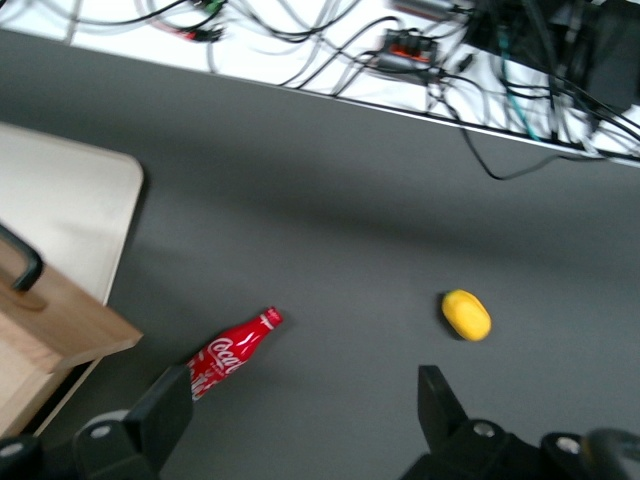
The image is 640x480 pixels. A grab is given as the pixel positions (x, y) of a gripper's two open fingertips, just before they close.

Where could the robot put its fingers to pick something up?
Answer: [[443, 328], [480, 299]]

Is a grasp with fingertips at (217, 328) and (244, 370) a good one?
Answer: Yes

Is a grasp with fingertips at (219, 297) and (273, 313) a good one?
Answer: No

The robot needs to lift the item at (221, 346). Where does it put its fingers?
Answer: [[222, 324], [251, 364]]

